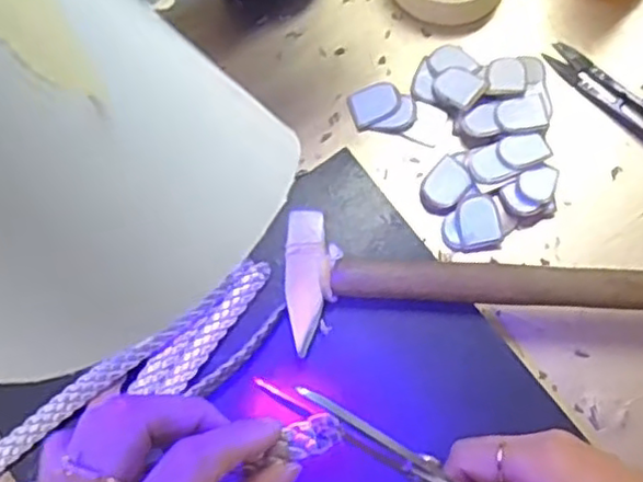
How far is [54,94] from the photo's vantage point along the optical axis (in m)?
0.14

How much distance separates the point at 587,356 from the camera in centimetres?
43.4

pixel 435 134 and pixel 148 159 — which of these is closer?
pixel 148 159

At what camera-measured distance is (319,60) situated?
51.5 centimetres

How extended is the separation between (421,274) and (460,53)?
0.557 feet

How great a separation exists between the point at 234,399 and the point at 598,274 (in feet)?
0.71

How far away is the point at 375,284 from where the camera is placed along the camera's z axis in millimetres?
419

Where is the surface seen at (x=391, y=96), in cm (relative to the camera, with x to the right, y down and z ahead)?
(4.8, -9.3, 49.5)

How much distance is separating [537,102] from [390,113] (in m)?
0.10

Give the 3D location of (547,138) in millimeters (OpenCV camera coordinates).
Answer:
(147, -66, 476)

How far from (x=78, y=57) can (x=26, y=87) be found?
0.43 inches

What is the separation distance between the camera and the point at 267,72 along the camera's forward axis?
511mm

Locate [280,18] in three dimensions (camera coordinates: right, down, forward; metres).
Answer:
(-0.026, -0.151, 0.530)

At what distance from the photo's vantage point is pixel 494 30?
51.4cm

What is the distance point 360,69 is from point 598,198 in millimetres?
180

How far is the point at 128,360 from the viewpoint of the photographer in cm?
42.0

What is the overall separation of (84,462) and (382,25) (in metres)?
0.39

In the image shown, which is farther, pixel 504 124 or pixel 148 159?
pixel 504 124

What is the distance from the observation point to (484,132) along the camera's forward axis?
0.47m

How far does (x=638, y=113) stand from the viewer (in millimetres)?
478
